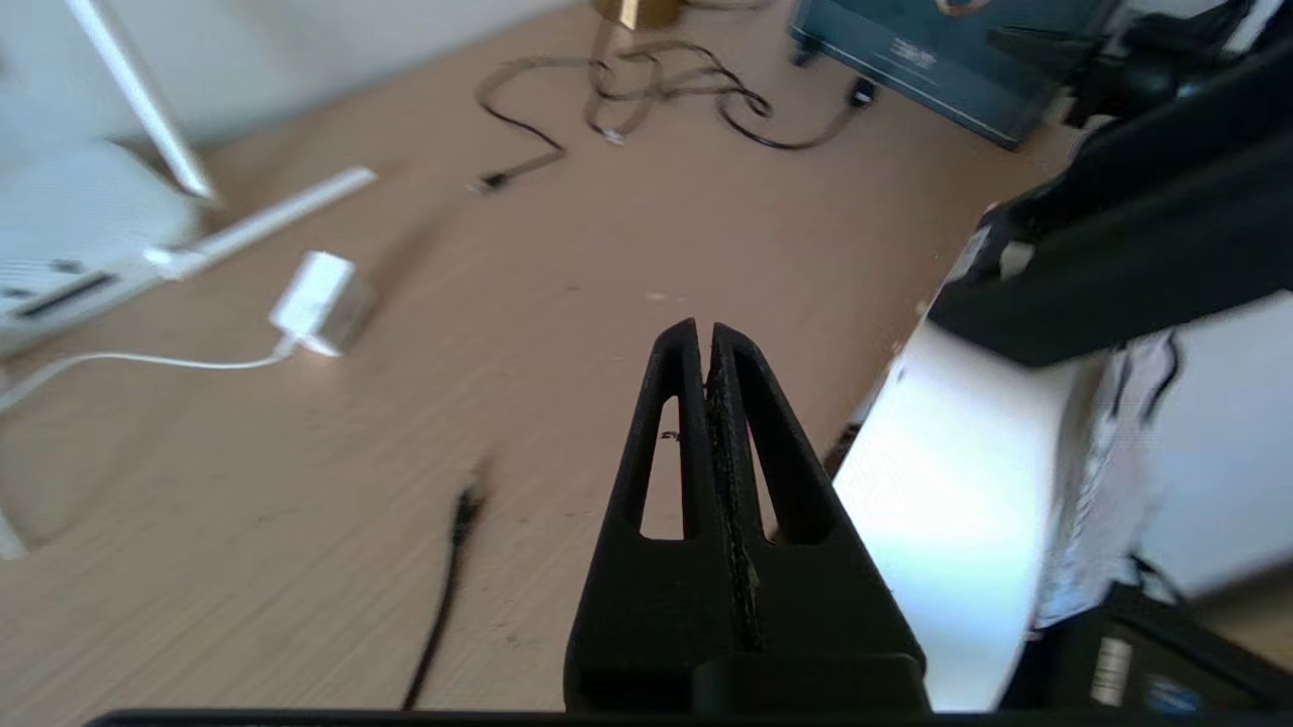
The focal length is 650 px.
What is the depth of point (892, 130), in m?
0.767
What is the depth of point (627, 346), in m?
0.503
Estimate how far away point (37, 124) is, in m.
0.453
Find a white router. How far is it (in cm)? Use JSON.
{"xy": [101, 225], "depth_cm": 45.2}
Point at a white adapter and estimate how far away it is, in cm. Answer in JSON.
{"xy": [325, 304], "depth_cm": 43.8}
